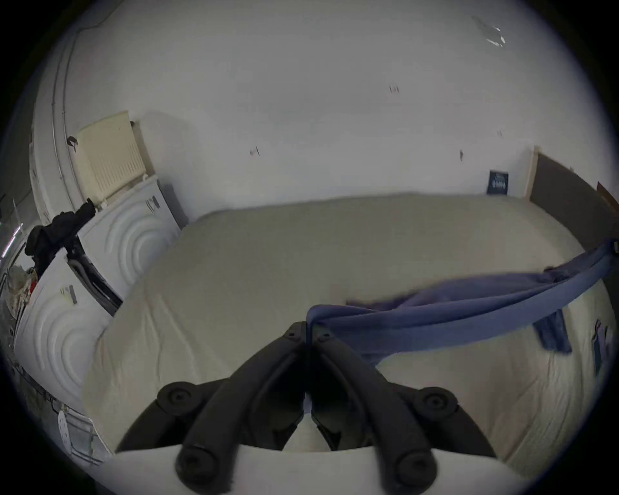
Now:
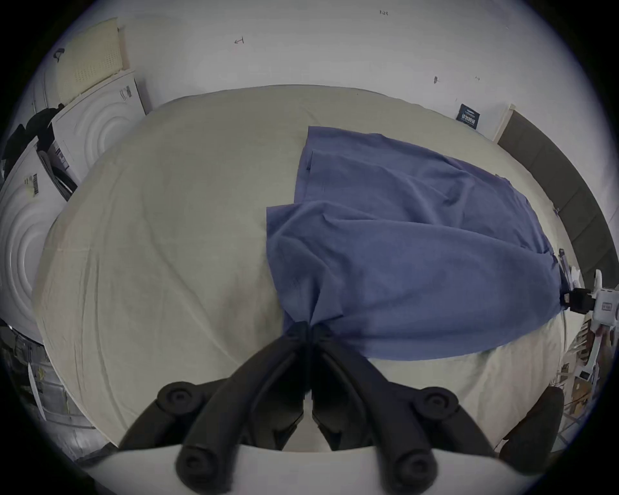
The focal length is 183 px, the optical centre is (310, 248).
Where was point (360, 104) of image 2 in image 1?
[390, 247]
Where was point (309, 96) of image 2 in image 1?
[334, 240]
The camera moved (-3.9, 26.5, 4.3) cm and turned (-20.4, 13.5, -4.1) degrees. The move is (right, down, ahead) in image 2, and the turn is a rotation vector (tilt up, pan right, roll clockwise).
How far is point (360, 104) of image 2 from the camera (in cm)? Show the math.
Match in image 1: (390, 247)
Lens distortion: too large to triangulate
Depth: about 41.5 cm
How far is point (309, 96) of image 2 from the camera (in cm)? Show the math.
Match in image 1: (334, 240)
Lens distortion: too large to triangulate
Depth: about 43.6 cm
